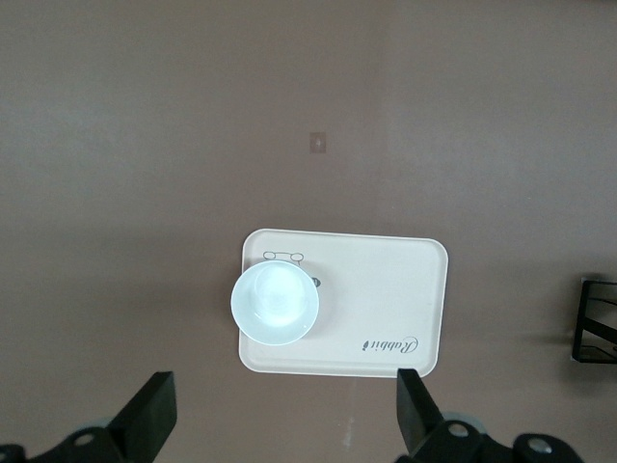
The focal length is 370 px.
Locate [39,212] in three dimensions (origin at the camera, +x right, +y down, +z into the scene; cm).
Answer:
(-39.6, -3.3, 53.8)

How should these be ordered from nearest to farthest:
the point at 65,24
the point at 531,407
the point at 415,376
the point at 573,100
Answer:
1. the point at 415,376
2. the point at 65,24
3. the point at 573,100
4. the point at 531,407

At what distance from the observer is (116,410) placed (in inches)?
22.71

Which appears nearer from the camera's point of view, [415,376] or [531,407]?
[415,376]

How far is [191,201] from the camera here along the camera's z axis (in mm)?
544

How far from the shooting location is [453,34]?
52.9 cm

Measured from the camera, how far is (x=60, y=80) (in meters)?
0.52

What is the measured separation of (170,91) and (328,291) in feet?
1.21

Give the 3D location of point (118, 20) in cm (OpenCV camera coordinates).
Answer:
(-26.8, -29.7, 51.2)

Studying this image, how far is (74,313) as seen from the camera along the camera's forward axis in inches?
21.94

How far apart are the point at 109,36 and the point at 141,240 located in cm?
28.8

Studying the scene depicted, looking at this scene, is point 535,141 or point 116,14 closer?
point 116,14

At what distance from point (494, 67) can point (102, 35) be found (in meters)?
0.56

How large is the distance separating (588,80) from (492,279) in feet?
1.06

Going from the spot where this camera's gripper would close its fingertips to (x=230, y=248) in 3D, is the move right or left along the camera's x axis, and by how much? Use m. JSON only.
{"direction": "left", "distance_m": 0.109}

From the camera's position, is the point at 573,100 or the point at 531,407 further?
the point at 531,407

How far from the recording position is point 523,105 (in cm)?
54.5

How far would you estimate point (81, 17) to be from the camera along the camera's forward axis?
0.51m

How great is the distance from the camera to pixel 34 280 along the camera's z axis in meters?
0.55

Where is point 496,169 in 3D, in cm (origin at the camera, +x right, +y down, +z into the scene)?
(27.7, -9.9, 55.4)

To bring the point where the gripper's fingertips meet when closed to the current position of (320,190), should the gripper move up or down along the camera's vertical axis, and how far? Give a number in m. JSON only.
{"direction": "up", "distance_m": 0.128}

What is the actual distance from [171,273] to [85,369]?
0.668 ft

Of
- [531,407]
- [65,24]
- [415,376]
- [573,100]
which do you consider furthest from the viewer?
[531,407]

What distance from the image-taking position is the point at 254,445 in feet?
1.94

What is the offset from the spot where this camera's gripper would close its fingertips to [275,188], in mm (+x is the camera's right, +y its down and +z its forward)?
(-43, -131, 382)

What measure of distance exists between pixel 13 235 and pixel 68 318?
144 mm

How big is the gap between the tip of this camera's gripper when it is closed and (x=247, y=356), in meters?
0.43
